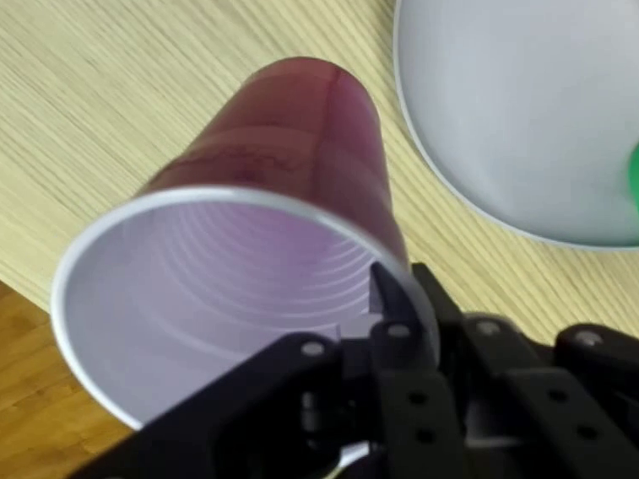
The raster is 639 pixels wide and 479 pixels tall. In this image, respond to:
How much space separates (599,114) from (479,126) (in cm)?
6.1

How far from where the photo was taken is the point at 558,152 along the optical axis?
34.3 centimetres

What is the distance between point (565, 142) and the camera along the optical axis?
13.35 inches

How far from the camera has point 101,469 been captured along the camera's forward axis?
0.285ft

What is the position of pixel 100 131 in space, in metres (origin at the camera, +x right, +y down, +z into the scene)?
(-0.129, -0.063, 0.355)

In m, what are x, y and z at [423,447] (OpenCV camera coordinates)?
(0.014, 0.029, 0.085)

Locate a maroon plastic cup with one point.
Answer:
(292, 136)

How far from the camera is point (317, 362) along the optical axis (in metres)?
0.116

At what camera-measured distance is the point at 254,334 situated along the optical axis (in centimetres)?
19.5

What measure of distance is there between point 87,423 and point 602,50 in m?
1.789

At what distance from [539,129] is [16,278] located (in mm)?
360

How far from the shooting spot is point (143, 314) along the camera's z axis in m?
0.173

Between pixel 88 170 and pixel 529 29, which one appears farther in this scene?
pixel 88 170

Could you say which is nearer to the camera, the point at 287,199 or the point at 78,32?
the point at 287,199

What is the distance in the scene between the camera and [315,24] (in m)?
0.311

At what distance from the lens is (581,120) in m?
0.331

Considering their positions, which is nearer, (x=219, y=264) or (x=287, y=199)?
(x=287, y=199)

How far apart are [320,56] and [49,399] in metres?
1.682
